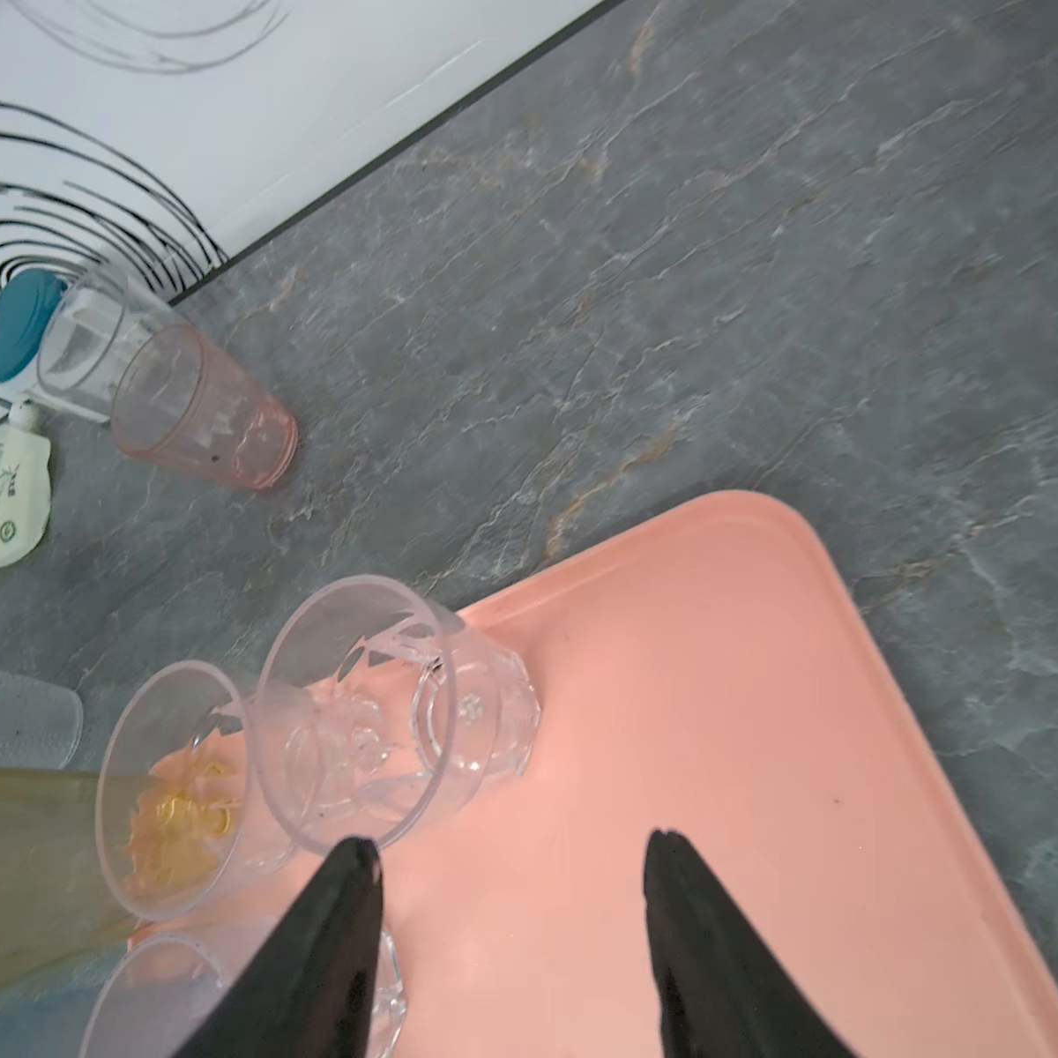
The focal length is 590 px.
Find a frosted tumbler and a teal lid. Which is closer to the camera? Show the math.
Frosted tumbler: at (195, 416), depth ~ 31.1 cm
Teal lid: at (12, 328), depth ~ 41.8 cm
Depths: 31.1 < 41.8
Answer: frosted tumbler
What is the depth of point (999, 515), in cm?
20.9
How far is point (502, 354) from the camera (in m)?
0.327
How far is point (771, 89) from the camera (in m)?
0.298
